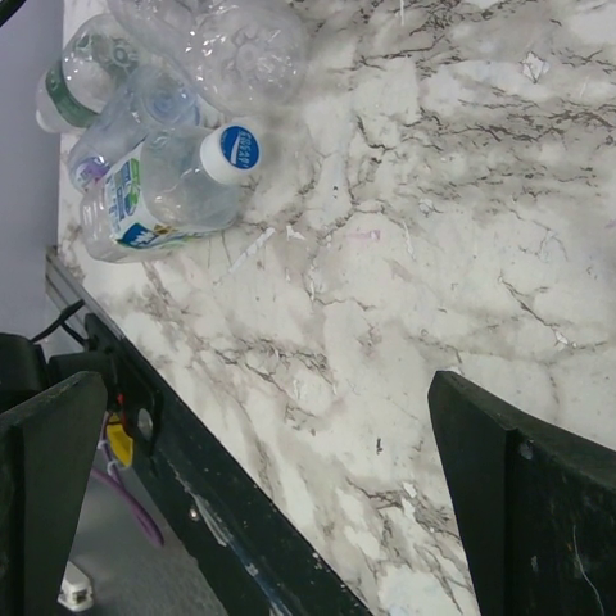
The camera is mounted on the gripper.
the bottle at [102, 58] camera depth:
42 centimetres
the white cap at [230, 153] camera depth:
30 centimetres
the white cap at [230, 153] lateral side:
Left
lateral gap to the bottle at [102, 58]:
13 centimetres to the left
